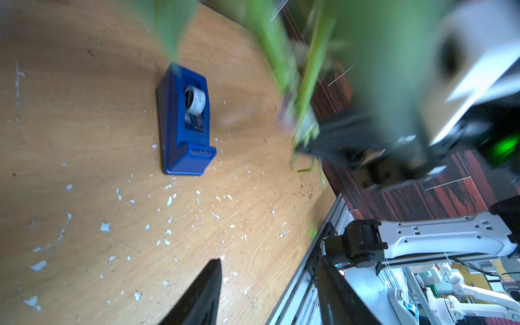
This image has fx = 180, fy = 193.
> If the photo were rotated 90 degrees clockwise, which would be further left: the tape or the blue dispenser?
The blue dispenser
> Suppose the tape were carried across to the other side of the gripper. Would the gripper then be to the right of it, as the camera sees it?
No
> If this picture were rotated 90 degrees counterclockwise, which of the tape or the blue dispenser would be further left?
The tape
